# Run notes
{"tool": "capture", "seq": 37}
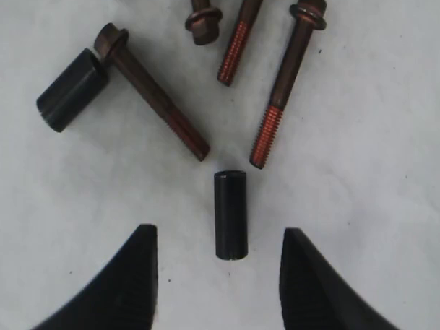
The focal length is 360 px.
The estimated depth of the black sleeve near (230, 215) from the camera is 166mm.
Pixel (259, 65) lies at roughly 167mm from the camera.
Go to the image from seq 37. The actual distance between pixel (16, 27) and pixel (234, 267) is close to 153mm.
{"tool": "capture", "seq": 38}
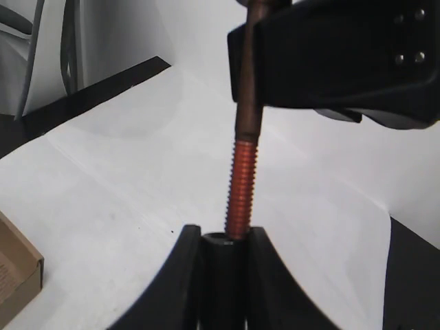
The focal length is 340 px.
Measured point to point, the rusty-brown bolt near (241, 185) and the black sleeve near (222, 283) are 29mm apart.
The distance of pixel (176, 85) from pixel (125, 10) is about 201mm.
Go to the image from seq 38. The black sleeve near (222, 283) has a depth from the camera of 99mm.
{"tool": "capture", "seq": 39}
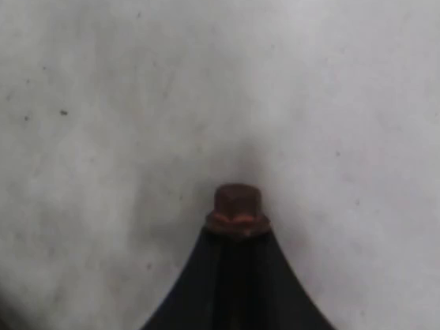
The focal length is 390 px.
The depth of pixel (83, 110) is 113mm.
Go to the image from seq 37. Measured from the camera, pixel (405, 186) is 178mm away.
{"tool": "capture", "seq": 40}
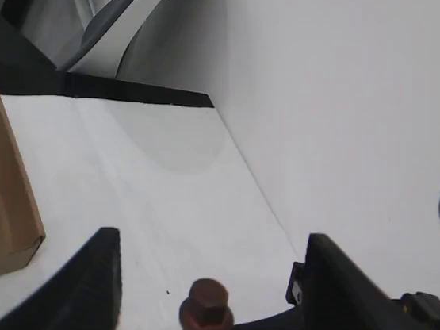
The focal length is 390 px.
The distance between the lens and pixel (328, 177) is 560mm.
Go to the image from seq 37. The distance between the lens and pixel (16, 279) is 179mm.
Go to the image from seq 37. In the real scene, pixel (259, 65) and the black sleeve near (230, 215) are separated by 72mm, point to point.
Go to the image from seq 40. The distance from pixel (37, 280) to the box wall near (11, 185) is 82mm.
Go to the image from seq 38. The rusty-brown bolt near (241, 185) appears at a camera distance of 104mm.
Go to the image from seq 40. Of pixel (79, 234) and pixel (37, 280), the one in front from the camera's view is pixel (37, 280).
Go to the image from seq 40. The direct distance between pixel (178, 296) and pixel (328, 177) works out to 278mm.
